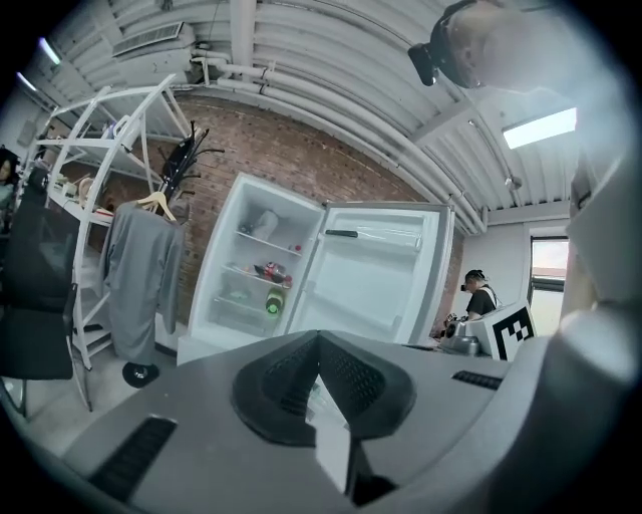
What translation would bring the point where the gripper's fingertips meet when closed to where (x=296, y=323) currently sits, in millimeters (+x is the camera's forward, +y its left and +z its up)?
(488, 104, -225)

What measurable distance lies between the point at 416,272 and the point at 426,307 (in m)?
0.10

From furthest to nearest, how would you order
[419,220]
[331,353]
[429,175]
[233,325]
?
1. [429,175]
2. [233,325]
3. [419,220]
4. [331,353]

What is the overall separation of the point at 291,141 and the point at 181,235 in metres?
1.26

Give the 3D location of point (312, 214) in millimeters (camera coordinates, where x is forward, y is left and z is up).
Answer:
(781, 37, 227)

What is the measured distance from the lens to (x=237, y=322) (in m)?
0.74

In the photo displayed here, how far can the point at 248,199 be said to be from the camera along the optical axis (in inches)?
30.82

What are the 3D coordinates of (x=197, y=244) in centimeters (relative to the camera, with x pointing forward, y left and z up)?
(101.8, 98.0, 10.3)

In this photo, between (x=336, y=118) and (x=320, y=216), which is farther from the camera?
(x=336, y=118)

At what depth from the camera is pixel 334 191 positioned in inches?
53.72

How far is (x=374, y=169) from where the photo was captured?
151.2cm

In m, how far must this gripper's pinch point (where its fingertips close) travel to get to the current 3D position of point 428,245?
0.41

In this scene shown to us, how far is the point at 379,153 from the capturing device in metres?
1.36

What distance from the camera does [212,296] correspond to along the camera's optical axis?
70.0cm

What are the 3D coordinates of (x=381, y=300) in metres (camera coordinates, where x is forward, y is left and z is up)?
(0.428, -0.187, -0.131)

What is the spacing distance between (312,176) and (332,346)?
4.780 ft

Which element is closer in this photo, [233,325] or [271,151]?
[233,325]

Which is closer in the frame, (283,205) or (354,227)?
(354,227)

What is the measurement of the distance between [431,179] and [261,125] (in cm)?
197.1

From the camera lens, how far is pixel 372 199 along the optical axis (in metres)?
1.50

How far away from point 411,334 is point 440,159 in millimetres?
2127

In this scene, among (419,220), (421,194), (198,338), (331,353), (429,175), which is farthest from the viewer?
(421,194)

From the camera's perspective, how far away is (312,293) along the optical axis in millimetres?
594

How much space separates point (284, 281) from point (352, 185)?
3.851 ft

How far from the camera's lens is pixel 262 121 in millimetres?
1141

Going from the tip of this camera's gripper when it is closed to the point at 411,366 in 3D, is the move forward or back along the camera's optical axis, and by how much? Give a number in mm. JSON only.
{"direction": "back", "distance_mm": 58}

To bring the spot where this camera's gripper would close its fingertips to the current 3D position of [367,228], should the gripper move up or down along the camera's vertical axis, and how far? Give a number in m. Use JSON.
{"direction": "up", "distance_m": 0.156}
